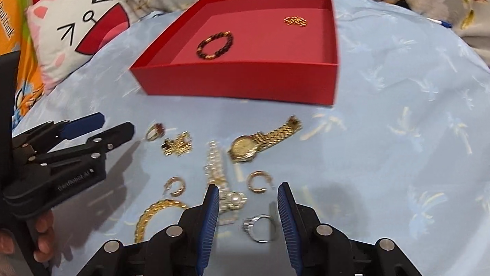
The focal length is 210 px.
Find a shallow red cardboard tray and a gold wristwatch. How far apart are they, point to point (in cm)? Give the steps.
Shallow red cardboard tray: pixel (255, 11), depth ≈ 34.8 cm
Gold wristwatch: pixel (245, 146), depth ≈ 17.6 cm
Gap across the image ≈ 24.5 cm
Depth gap = 34.8 - 17.6 = 17.2 cm
Straight-line distance = sqrt(gap across the image^2 + depth gap^2) = sqrt(24.5^2 + 17.2^2) = 29.9 cm
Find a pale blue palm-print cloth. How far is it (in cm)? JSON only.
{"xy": [413, 157], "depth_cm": 14.7}
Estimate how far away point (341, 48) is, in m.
0.26
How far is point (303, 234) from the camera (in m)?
0.08
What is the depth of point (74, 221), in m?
0.15
